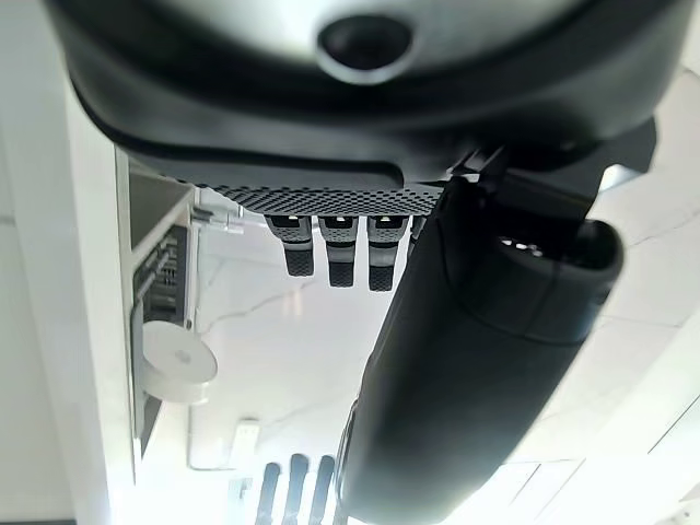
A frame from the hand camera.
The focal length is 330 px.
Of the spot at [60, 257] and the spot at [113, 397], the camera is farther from the spot at [113, 397].
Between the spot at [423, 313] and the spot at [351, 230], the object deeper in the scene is the spot at [351, 230].
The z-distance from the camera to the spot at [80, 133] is 200 millimetres.
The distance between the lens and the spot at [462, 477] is 65 millimetres.
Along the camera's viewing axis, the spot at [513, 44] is 41 millimetres out.
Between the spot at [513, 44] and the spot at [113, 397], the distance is 413 millimetres.
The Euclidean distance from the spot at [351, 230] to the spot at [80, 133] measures 186 millimetres.
